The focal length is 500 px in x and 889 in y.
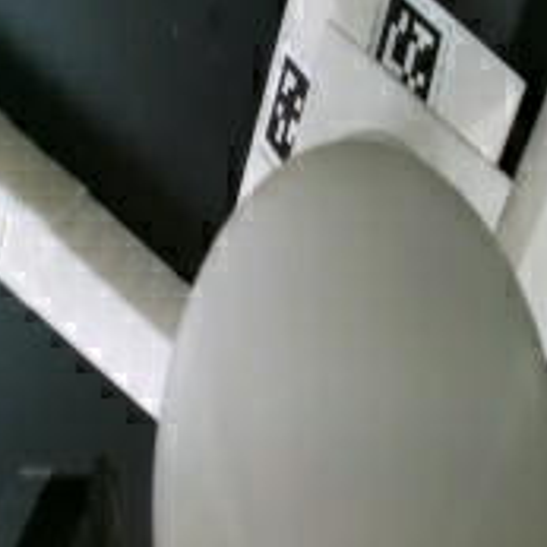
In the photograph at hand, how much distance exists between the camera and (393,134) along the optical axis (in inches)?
5.25

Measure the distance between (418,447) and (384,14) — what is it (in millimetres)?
119

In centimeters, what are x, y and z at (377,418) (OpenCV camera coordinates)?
(1.6, 1.3, 7.7)

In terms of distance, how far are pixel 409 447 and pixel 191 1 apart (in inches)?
5.86

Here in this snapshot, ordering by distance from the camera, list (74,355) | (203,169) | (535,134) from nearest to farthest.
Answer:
(535,134), (203,169), (74,355)

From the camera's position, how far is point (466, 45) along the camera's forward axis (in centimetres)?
17.4

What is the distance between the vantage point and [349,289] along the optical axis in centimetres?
7.7

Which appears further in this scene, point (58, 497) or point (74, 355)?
point (74, 355)

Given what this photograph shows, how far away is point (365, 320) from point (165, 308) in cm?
13.4

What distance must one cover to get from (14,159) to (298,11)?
11.3 centimetres

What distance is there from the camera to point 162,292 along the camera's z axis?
7.97 inches

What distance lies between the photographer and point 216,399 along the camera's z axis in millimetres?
80

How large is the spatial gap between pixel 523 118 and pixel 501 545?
0.137 meters

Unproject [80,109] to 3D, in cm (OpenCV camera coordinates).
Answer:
(-7.8, -3.8, 20.9)

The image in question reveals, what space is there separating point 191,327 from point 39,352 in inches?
7.01

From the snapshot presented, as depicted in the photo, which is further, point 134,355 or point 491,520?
point 134,355

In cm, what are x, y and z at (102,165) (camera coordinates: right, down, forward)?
(-7.0, -2.5, 21.2)

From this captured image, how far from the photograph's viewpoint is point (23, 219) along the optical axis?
18.7 centimetres

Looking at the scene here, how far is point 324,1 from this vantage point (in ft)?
0.576

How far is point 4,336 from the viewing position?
0.770 ft

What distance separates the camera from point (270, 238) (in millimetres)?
79

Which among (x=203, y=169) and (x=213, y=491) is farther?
(x=203, y=169)

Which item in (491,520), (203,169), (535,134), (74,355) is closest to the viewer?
(491,520)
